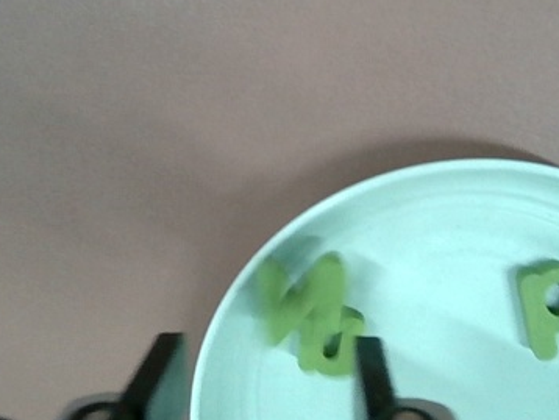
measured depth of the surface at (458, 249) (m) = 0.22
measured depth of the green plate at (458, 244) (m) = 0.22
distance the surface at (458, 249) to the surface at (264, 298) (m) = 0.07
